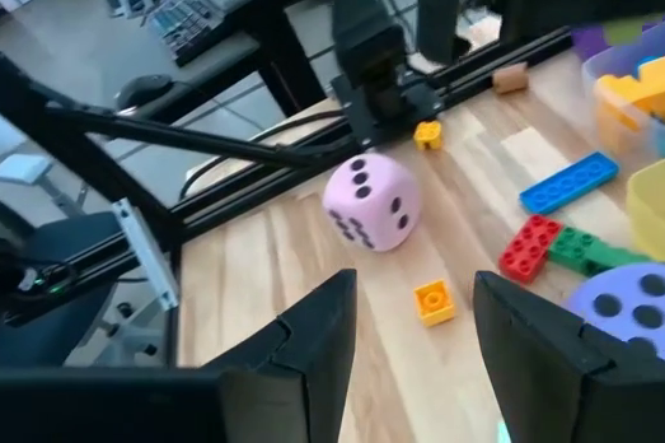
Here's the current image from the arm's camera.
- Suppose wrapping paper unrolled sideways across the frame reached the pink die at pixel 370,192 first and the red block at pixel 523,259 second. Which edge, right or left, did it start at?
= left
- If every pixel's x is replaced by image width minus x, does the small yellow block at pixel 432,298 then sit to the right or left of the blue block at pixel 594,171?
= right
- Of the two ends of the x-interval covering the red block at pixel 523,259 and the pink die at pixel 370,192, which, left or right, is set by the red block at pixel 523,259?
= right
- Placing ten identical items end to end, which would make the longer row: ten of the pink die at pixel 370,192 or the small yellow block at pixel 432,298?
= the pink die
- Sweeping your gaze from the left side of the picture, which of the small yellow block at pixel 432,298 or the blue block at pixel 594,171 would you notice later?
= the blue block
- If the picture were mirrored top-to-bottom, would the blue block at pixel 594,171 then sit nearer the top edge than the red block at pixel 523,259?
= no
